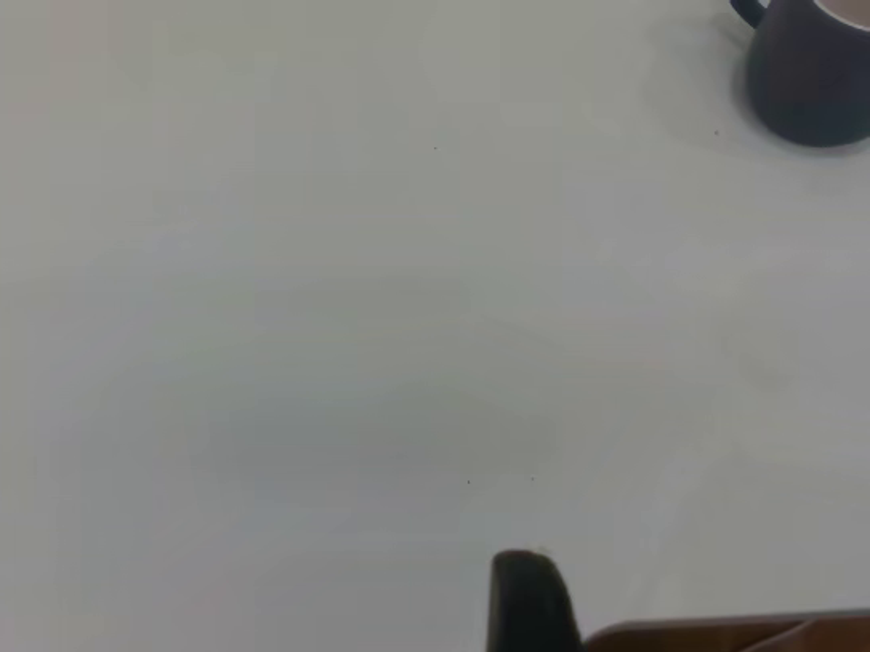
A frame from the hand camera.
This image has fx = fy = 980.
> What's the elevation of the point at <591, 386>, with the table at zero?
0in
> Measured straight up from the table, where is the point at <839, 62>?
3in
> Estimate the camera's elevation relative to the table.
18in
